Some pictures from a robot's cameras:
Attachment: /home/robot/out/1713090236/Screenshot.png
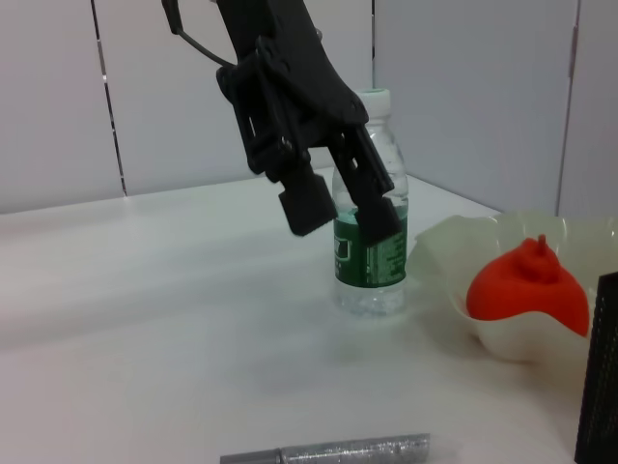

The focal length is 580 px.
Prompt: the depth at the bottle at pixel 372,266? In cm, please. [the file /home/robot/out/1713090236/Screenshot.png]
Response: 45.4

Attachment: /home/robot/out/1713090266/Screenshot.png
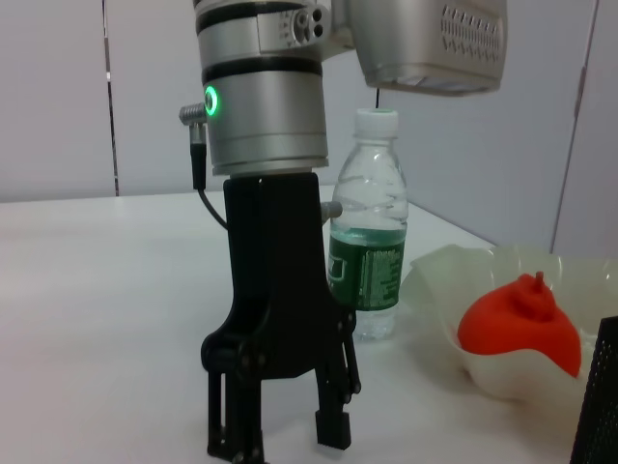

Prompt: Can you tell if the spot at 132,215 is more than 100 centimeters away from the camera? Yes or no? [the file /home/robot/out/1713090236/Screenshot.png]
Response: No.

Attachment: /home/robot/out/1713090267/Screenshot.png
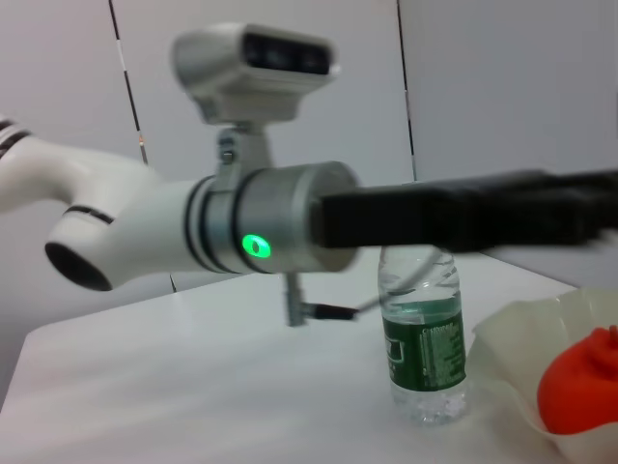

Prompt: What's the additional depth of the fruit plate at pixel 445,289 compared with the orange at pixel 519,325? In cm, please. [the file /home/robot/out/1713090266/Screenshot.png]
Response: 9.4

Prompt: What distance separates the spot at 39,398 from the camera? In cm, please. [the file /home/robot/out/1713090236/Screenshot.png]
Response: 39.1

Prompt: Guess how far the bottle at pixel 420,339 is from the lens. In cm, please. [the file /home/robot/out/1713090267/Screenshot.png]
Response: 42.0

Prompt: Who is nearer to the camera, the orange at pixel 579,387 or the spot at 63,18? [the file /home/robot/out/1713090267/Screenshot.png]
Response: orange at pixel 579,387

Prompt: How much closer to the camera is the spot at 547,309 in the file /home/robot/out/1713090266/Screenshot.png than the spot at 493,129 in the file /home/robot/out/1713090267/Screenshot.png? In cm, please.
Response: 32.5

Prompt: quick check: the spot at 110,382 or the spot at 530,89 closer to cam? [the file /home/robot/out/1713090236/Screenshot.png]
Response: spot at 110,382

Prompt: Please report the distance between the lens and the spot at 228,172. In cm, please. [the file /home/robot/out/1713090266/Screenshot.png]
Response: 26.8

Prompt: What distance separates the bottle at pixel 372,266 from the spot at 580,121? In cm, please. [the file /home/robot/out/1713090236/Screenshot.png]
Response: 28.3

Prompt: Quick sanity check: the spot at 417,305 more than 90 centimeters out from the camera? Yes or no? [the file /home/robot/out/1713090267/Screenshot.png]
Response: No.

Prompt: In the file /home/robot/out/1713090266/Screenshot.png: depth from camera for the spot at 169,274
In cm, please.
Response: 57.5

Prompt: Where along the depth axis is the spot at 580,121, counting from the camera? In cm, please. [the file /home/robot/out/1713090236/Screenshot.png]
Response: 57.8

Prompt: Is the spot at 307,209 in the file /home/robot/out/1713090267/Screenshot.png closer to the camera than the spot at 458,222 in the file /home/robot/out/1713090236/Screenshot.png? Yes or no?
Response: Yes.

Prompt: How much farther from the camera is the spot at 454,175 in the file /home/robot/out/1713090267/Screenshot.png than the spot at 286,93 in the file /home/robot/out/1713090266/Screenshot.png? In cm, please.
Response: 57.0

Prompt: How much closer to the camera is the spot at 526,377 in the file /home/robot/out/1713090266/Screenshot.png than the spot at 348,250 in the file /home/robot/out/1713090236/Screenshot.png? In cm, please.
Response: 10.2

